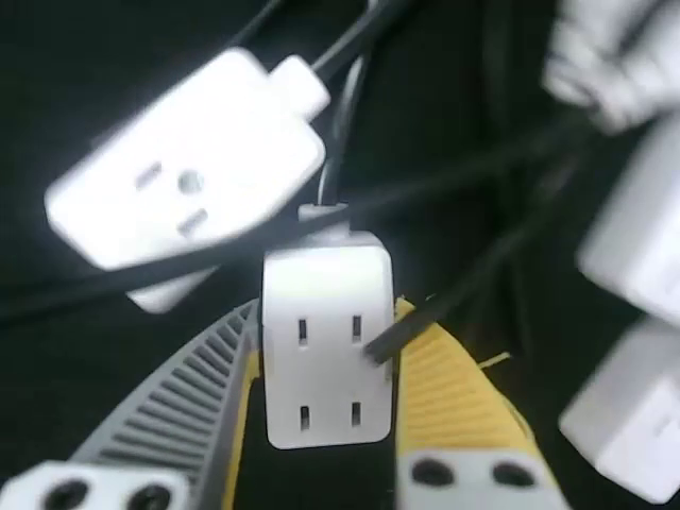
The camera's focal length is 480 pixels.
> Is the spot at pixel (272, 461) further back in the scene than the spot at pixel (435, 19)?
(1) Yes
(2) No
1
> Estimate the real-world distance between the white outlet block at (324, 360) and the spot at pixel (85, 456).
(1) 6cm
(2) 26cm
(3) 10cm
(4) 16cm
1
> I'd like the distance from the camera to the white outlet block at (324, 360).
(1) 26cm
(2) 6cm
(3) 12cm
3
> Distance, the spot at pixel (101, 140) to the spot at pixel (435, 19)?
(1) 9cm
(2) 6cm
1
